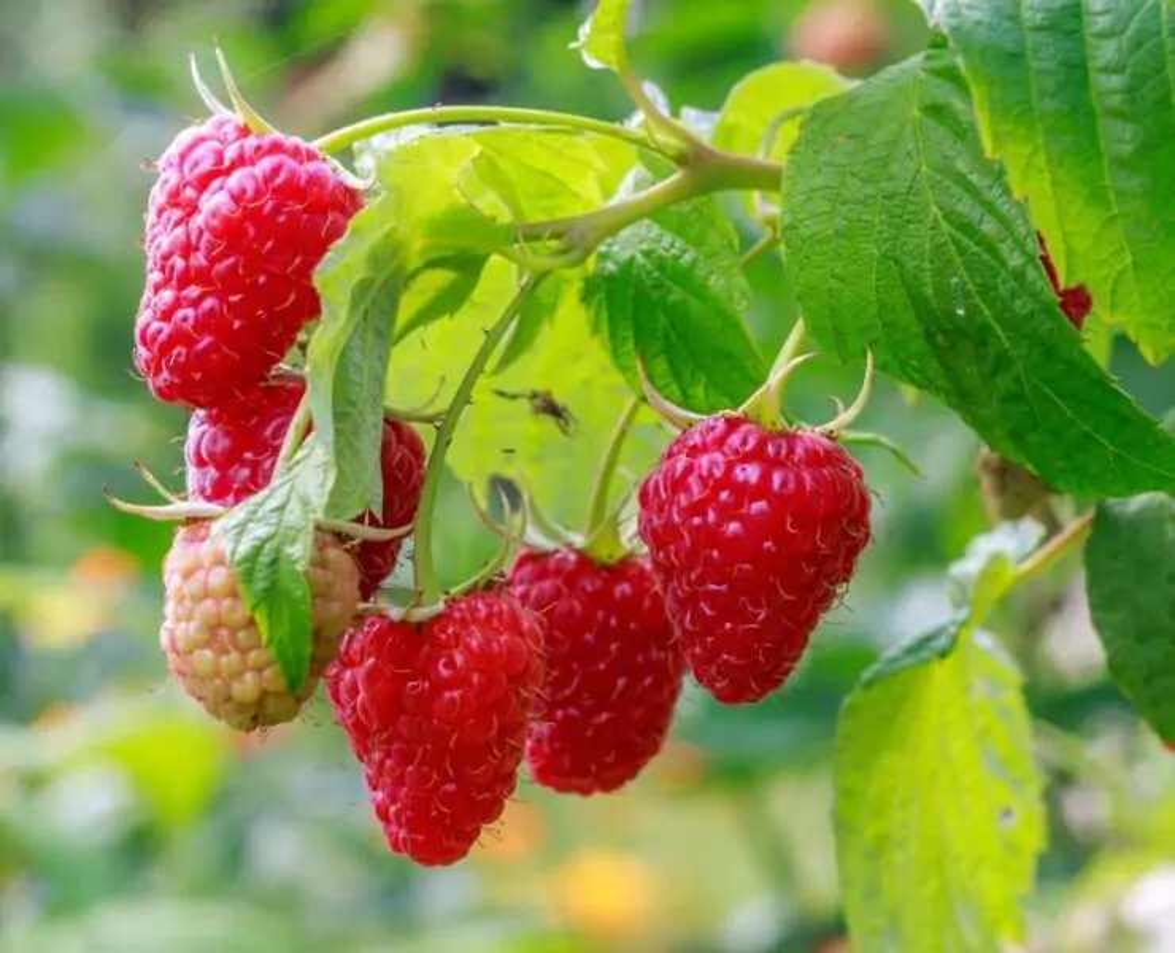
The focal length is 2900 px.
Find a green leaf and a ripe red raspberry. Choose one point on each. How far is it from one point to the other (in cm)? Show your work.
Green leaf: at (358, 348), depth ~ 23.7 cm
Ripe red raspberry: at (234, 259), depth ~ 24.4 cm
Gap in the image plane ~ 1.3 cm
Depth gap = 24.4 - 23.7 = 0.7 cm
Straight-line distance = sqrt(gap in the image plane**2 + depth gap**2) = sqrt(1.3**2 + 0.7**2) = 1.5 cm
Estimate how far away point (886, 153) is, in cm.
24.9
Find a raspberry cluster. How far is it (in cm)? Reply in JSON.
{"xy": [485, 644], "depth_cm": 25.1}
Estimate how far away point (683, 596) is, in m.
0.255
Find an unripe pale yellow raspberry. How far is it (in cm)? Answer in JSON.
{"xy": [235, 636], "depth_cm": 23.5}
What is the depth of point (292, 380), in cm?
25.0
